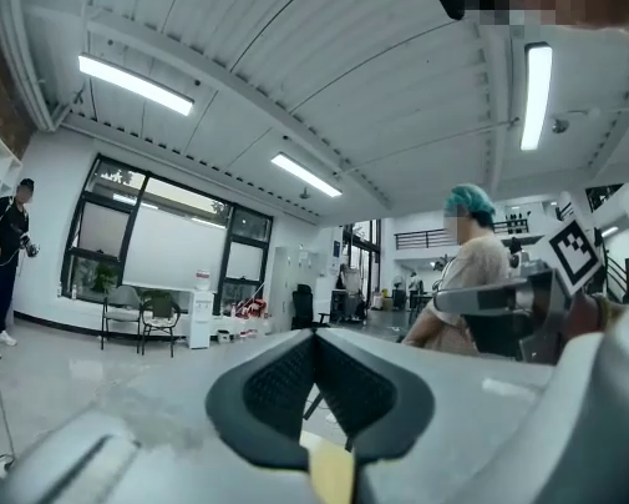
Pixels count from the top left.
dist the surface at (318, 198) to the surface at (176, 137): 269 cm
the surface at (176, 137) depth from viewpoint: 195 cm
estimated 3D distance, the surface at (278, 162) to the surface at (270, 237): 215 cm
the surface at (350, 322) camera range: 428 cm
